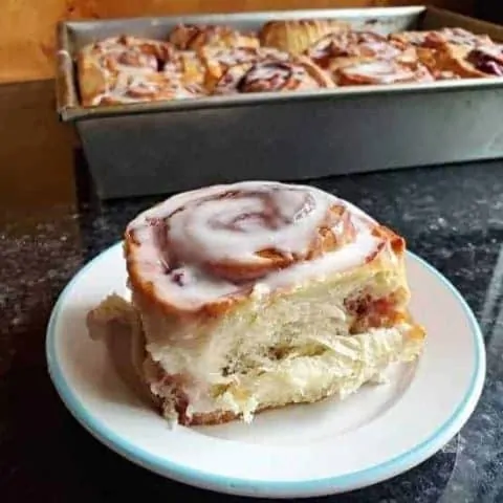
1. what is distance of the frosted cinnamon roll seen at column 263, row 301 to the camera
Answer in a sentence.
The depth is 445 mm.
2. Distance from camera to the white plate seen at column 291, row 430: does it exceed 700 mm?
no
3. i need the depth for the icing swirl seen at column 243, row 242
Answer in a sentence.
The depth is 461 mm.
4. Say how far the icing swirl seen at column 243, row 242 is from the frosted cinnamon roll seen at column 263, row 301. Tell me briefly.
27 mm
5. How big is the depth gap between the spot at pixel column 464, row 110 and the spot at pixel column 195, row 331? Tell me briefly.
Estimated 240 mm.
